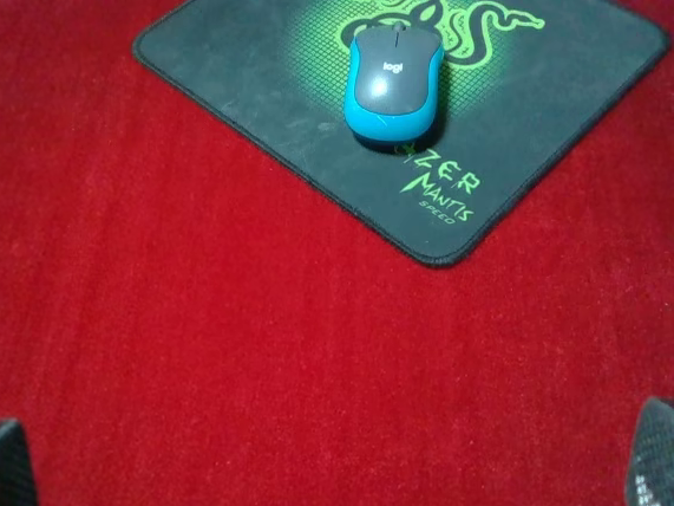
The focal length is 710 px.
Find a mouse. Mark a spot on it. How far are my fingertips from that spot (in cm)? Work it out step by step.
Where the fingertips would meet: at (322, 461), depth: about 12.4 cm
Mouse: at (393, 82), depth: about 41.7 cm
Ahead = object depth - fingertip depth = 41.7 - 12.4 = 29.3 cm
Right of the fingertips: about 4.9 cm
Down from the fingertips: about -14.9 cm
Distance = sqrt(ahead^2 + right^2 + down^2) = sqrt(29.3^2 + 4.9^2 + (-14.9)^2) = 33.2 cm
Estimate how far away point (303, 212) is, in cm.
41.9
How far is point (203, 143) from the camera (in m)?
0.448
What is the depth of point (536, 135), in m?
0.438
